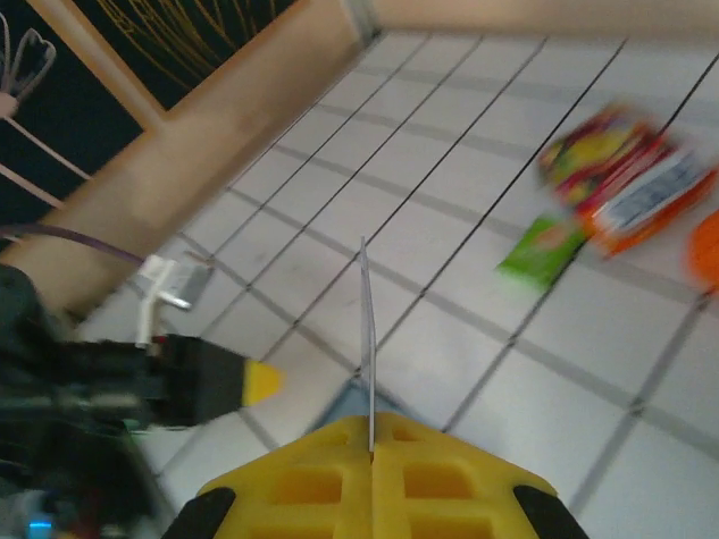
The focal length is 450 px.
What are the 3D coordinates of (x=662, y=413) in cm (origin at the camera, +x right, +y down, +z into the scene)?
(20.4, 9.7, 29.8)

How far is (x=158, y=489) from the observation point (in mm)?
415

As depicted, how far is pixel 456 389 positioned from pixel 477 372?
0.88 inches

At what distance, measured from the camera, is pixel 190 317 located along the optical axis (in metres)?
0.543

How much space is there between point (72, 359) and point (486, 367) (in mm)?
305

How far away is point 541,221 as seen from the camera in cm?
41.1

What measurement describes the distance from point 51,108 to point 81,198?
0.407 feet

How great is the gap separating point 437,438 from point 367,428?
13mm

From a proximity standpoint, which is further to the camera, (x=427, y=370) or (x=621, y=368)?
(x=427, y=370)

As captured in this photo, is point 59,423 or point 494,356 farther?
point 59,423

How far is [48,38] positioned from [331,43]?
0.447 metres

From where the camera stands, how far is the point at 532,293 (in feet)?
1.269

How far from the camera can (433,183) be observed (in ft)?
1.690

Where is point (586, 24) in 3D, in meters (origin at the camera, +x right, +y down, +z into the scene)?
(0.292, -0.315, 0.574)

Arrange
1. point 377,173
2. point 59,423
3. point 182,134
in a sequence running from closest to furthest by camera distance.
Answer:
point 59,423 → point 377,173 → point 182,134

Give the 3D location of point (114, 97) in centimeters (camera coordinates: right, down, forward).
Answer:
(-34.6, -24.3, 62.9)

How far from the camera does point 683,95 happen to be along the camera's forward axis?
0.450 metres

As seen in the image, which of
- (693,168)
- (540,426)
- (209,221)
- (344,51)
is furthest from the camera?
(344,51)

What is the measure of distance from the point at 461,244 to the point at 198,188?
1.628ft

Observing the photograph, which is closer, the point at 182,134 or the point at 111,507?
the point at 111,507

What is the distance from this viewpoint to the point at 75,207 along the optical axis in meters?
0.648

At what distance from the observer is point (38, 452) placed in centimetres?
38.4

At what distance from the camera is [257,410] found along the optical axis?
1.398 feet
